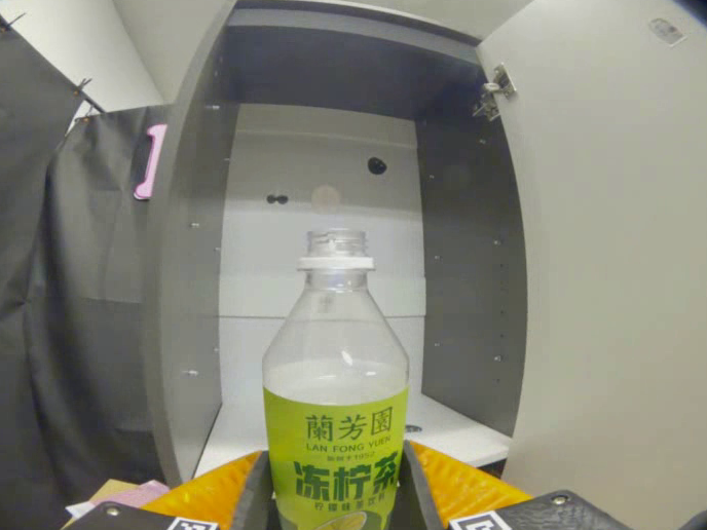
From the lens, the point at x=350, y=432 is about 4.0 in away.
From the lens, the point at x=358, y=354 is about 4.5 in away.
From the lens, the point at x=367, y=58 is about 16.5 in away.
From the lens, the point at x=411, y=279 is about 23.3 in away.
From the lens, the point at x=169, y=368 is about 8.7 in away.
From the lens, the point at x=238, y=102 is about 20.8 in away.
